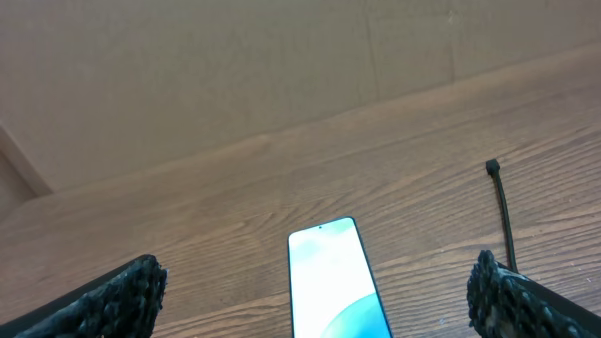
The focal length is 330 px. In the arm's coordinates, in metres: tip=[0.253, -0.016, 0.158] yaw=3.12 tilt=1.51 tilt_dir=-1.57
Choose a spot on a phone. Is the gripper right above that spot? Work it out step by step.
Phone: at (336, 303)
Spot straight below the gripper: below the picture
Gap right in the picture ≈ -0.023 m
Gap up in the picture ≈ 0.106 m
Picture right, in the arm's axes = (cos(yaw), sin(yaw)) = (cos(3.12), sin(3.12)) = (-1.000, 0.022)
Picture up, in the arm's axes = (-sin(yaw), cos(yaw)) = (-0.022, -1.000)
Move = gap right · picture right + gap up · picture up = -0.023 · (-1.000, 0.022) + 0.106 · (-0.022, -1.000) = (0.021, -0.107) m
New position = tip + move = (0.253, -0.016) + (0.021, -0.107) = (0.274, -0.123) m
Distance to move = √(0.021² + (-0.107)²) = 0.109 m
Lined up (within 0.02 m)? 0.109 ≥ 0.02, so no
